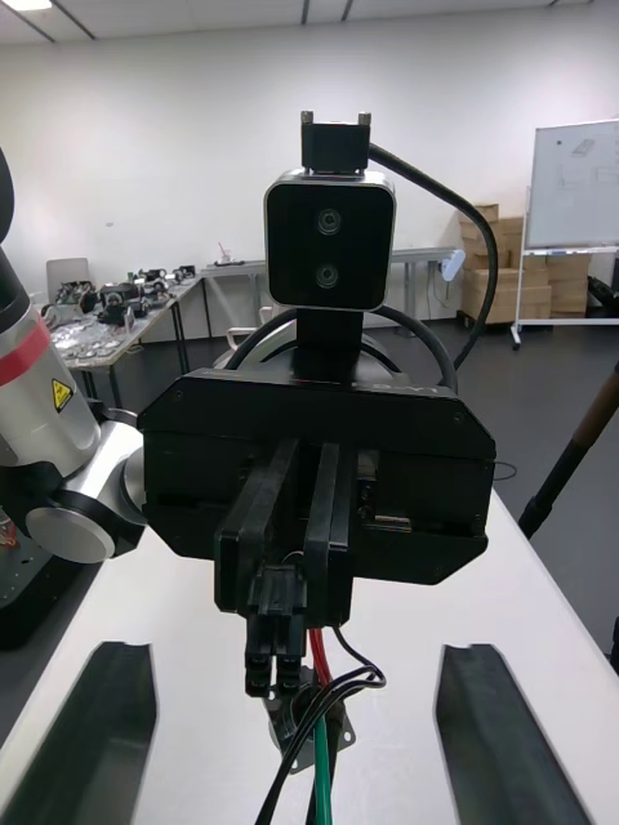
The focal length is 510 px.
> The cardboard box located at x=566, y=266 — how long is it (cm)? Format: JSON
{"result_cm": 34.2}
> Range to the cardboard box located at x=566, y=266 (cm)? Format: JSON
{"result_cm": 427.6}
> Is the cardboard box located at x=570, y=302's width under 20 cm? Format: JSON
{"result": false}
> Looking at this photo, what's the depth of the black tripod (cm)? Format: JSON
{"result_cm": 113.9}
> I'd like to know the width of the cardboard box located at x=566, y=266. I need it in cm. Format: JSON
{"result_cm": 20.4}
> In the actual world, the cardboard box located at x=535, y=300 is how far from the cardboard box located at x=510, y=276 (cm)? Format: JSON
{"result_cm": 32.2}
